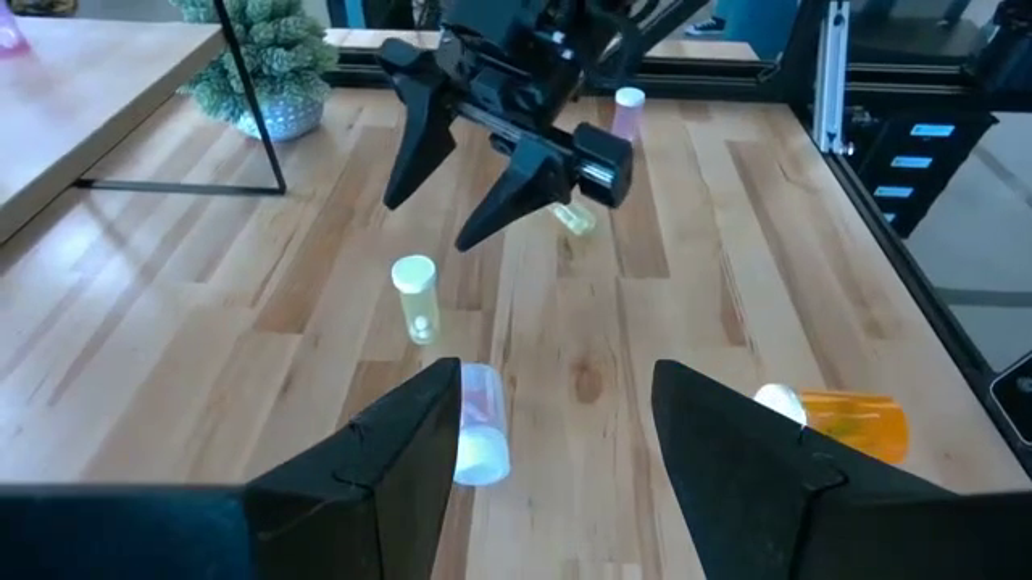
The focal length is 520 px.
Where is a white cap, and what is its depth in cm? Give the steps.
Position in the image: (413, 273)
Edges: (392, 274), (436, 274)
Size in the image = 436 − 392 = 44 px
Physical size ≈ 2.7 cm
Distance from the camera = focal length × physical size / size in the image = 520 × 2.7 / 44 = 31.9 cm
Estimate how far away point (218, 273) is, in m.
0.406
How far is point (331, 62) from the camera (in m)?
0.502
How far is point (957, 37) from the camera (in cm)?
177.2
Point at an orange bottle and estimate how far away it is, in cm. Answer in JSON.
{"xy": [858, 418], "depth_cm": 28.1}
